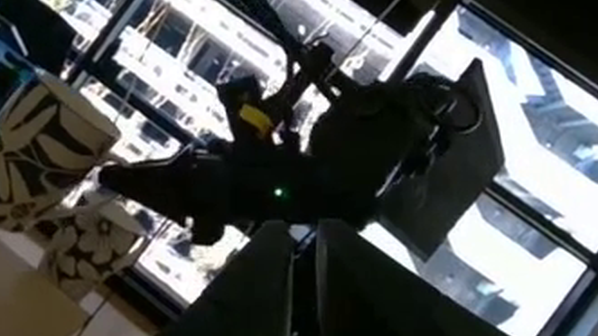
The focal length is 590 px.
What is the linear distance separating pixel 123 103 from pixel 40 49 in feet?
1.778

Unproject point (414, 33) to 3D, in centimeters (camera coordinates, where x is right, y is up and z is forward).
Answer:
(62.2, 73.6, 322.5)

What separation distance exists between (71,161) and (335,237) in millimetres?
365

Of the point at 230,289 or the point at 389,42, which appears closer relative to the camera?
the point at 230,289

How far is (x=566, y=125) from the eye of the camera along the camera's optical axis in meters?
3.267

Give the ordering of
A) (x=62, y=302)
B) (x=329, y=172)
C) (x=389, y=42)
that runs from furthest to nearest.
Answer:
1. (x=389, y=42)
2. (x=62, y=302)
3. (x=329, y=172)

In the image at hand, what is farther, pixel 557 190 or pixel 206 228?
pixel 557 190

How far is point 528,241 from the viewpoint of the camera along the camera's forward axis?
337.7cm

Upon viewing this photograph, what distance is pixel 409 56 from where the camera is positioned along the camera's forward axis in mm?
3245

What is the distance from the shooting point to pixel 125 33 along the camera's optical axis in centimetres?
327.2

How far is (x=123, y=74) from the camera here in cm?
328.7

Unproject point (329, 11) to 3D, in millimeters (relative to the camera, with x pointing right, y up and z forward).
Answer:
(164, 870, 3243)

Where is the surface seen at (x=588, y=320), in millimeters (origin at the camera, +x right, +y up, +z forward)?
(1510, -799, 3251)

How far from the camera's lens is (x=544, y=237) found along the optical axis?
3.371m

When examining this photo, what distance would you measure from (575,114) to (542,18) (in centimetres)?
55.4

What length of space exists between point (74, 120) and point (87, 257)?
12.2 cm

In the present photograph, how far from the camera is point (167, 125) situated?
10.892 ft

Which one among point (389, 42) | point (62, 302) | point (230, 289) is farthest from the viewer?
point (389, 42)

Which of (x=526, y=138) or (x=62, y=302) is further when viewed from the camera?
(x=526, y=138)

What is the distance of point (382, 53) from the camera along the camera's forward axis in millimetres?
3251

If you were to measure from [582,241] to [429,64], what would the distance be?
126.5 cm

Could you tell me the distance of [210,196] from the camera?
400 millimetres

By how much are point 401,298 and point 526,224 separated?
11.578ft
